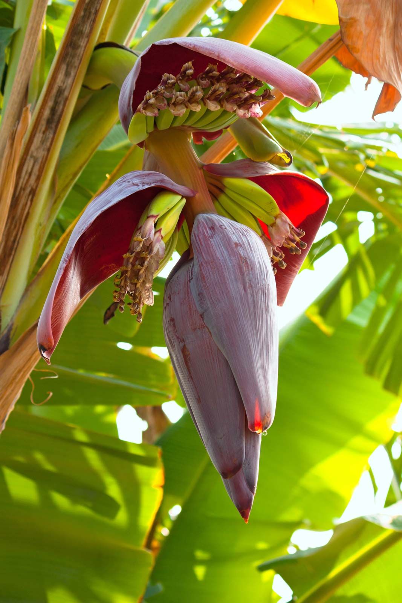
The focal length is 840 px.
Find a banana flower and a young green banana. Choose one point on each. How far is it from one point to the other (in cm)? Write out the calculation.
Banana flower: pixel (204, 86), depth ~ 67.5 cm
Young green banana: pixel (239, 213), depth ~ 70.3 cm
Offset across the image ~ 10.3 cm
Depth offset = 70.3 - 67.5 = 2.8 cm
Distance = sqrt(offset across the image**2 + depth offset**2) = sqrt(10.3**2 + 2.8**2) = 10.7 cm
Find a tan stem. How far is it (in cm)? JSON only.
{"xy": [267, 108], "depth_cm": 84.6}
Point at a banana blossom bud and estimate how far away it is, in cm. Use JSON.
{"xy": [226, 346], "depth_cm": 60.4}
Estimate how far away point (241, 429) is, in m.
0.599
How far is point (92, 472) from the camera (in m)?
1.249
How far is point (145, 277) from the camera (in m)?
0.675
